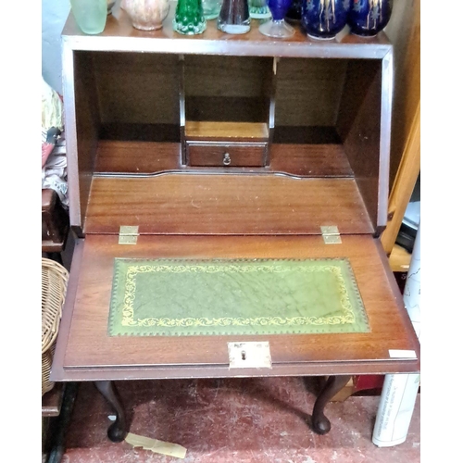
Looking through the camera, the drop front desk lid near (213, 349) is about 1.35 m away.
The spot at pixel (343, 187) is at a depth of 1.62 m.
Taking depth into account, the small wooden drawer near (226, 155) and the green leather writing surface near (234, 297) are 0.32 m apart.
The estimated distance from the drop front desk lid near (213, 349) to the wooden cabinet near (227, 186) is 0.38 m.
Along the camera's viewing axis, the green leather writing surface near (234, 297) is 1.42 m out.
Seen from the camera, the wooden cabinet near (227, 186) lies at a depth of 1.60 m.
